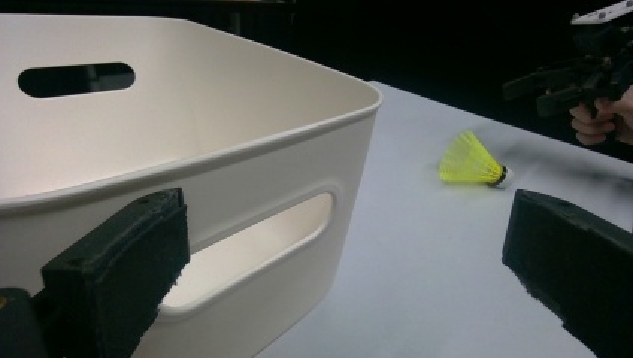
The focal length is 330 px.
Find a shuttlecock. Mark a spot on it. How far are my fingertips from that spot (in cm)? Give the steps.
Where the fingertips would meet: pixel (344, 200), depth ≈ 11.4 cm
Shuttlecock: pixel (472, 158), depth ≈ 37.6 cm
Forward = object depth - fingertip depth = 37.6 - 11.4 = 26.2 cm
Right of the fingertips ≈ 17.2 cm
Down from the fingertips ≈ -3.1 cm
Straight-line distance = √(forward² + right² + down²) = √(26.2² + 17.2² + (-3.1)²) = 31.5 cm
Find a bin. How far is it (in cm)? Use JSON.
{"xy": [226, 149], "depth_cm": 10.5}
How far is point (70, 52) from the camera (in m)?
0.264
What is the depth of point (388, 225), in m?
0.313
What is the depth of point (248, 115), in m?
0.270
